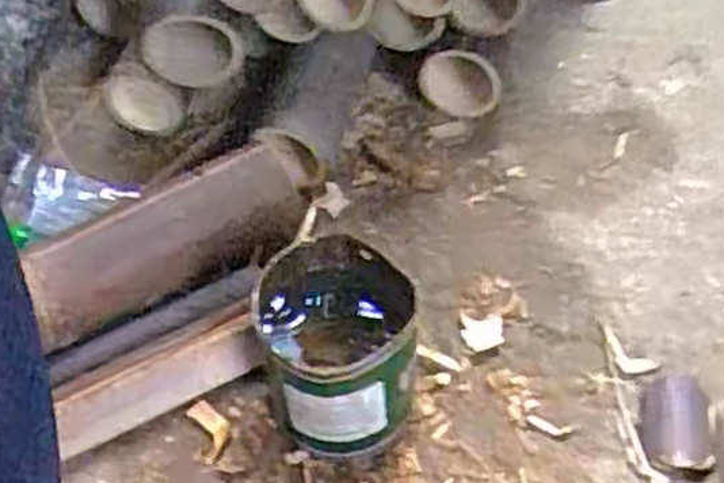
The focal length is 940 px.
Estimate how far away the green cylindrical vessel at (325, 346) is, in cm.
62.6
